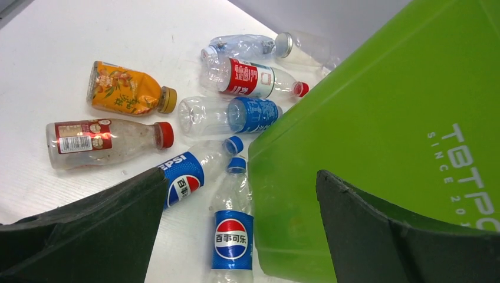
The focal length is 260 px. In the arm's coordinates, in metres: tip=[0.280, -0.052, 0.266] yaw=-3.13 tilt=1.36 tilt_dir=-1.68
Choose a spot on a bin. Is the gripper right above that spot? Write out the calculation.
Bin: at (378, 107)
Going straight down, the gripper lands at: (156, 225)
Error right in the picture ~ 0.127 m
Error up in the picture ~ 0.080 m
Picture right, in the arm's axes = (cos(yaw), sin(yaw)) = (cos(-3.13), sin(-3.13)) = (-1.000, -0.012)
Picture up, in the arm's axes = (-sin(yaw), cos(yaw)) = (0.012, -1.000)
Move = error right * picture right + error up * picture up = 0.127 * (-1.000, -0.012) + 0.080 * (0.012, -1.000) = (-0.126, -0.082) m
New position = tip + move = (0.280, -0.052) + (-0.126, -0.082) = (0.154, -0.134) m
Length of the move = sqrt((-0.126)**2 + (-0.082)**2) = 0.150 m
Lined up (within 0.02 m)? 0.150 >= 0.02, so no
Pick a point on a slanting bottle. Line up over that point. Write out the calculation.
Slanting bottle: at (183, 177)
Going straight down, the gripper lands at: (156, 225)
Error right in the picture ~ 0.016 m
Error up in the picture ~ 0.058 m
Picture right, in the arm's axes = (cos(yaw), sin(yaw)) = (cos(-3.13), sin(-3.13)) = (-1.000, -0.012)
Picture up, in the arm's axes = (-sin(yaw), cos(yaw)) = (0.012, -1.000)
Move = error right * picture right + error up * picture up = 0.016 * (-1.000, -0.012) + 0.058 * (0.012, -1.000) = (-0.015, -0.058) m
New position = tip + move = (0.280, -0.052) + (-0.015, -0.058) = (0.265, -0.110) m
Length of the move = sqrt((-0.015)**2 + (-0.058)**2) = 0.060 m
Lined up before moving (within 0.02 m)? 0.060 >= 0.02, so no
